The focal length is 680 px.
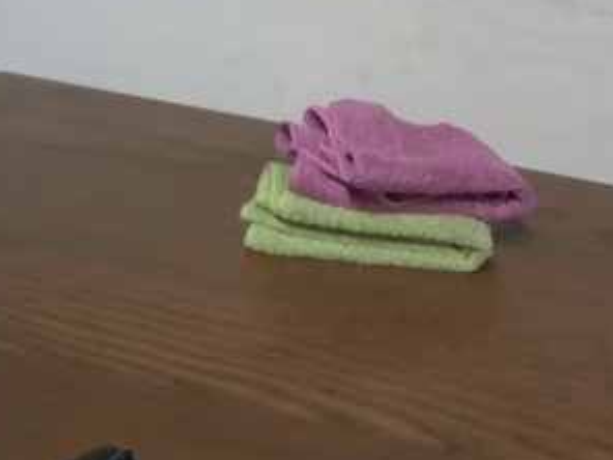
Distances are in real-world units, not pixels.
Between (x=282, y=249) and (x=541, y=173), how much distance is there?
0.299 m

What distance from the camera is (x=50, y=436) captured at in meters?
0.325

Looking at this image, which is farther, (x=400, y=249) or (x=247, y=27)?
(x=247, y=27)

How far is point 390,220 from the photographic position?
43.3 cm

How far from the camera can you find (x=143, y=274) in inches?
17.23

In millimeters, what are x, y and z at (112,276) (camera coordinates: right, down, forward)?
(-113, 28, 435)

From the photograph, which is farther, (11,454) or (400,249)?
(400,249)

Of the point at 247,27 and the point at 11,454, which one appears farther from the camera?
the point at 247,27

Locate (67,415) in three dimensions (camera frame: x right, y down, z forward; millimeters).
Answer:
(-108, 86, 336)

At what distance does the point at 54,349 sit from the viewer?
1.239 ft

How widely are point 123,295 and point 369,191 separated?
0.158 meters

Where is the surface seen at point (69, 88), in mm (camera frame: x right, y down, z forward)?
(-224, -137, 716)

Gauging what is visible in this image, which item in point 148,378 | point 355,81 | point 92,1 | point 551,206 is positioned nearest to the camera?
point 148,378

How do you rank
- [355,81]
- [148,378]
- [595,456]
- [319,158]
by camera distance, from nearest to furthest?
[595,456], [148,378], [319,158], [355,81]

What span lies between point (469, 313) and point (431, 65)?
0.300m

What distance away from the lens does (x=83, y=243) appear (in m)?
0.468

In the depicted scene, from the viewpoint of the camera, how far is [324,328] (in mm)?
393

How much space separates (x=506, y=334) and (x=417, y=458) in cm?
11.2

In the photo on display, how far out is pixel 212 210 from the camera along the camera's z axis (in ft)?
1.676

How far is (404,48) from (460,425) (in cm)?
40.3

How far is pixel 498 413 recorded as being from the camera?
332mm

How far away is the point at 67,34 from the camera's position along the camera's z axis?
2.464 ft

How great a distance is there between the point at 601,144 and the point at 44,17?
0.572 m
